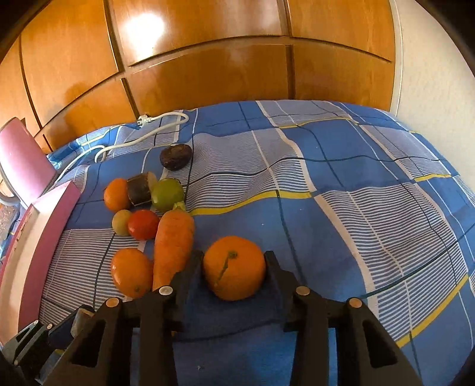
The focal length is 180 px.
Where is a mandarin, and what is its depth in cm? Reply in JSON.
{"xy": [234, 267], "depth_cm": 9.5}
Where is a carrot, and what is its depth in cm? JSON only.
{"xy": [174, 246], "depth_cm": 11.6}
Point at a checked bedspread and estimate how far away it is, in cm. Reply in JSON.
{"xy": [356, 193], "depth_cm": 15.3}
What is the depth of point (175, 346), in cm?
8.7
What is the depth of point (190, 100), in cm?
36.7
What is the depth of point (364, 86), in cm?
32.7
